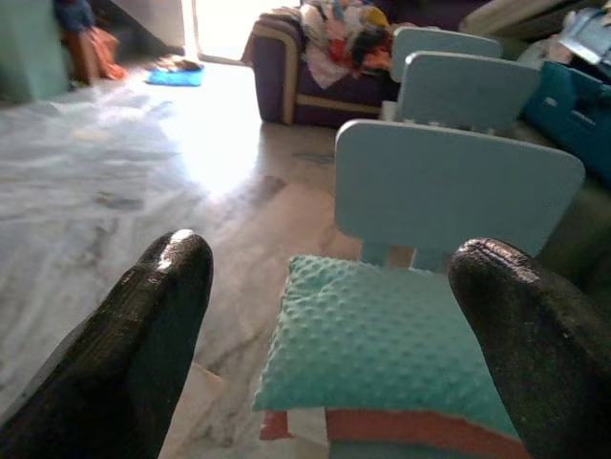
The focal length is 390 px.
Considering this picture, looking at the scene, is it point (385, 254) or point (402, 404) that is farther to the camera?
point (385, 254)

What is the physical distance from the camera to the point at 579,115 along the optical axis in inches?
39.52

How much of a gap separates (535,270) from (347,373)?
426mm

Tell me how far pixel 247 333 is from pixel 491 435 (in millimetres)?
660

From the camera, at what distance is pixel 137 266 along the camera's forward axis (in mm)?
80

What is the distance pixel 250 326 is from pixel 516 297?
100.6 cm

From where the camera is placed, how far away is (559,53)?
3.974 ft

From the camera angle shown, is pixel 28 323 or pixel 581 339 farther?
pixel 28 323

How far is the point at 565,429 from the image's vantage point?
0.064 m

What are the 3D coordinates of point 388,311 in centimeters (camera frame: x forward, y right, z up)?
(51.7, 10.8, -11.4)

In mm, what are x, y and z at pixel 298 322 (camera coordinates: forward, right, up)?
(515, -13, -129)

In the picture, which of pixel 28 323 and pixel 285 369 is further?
pixel 28 323

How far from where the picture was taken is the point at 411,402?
0.457 metres

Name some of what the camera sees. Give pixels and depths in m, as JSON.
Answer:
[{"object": "pillow", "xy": [382, 335], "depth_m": 0.488}]

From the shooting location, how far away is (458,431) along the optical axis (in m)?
0.486

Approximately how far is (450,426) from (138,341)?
0.525 m

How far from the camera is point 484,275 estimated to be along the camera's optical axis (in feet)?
0.287

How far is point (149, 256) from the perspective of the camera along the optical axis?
8.4cm
